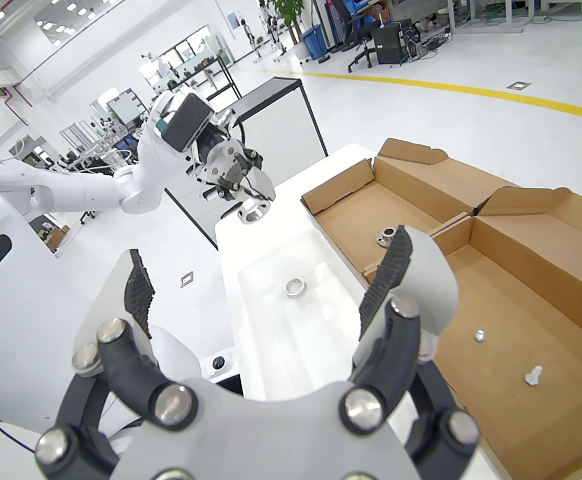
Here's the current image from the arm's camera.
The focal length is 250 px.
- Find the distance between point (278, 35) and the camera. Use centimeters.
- The depth is 510.6 centimeters.
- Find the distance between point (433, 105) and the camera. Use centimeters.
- The depth is 216.7 centimeters.
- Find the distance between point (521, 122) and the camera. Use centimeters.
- The depth is 161.6 centimeters.
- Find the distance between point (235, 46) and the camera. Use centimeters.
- The depth is 511.5 centimeters.
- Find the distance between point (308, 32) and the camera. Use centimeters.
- The depth is 427.8 centimeters.
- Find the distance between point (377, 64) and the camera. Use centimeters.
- The depth is 339.6 centimeters.
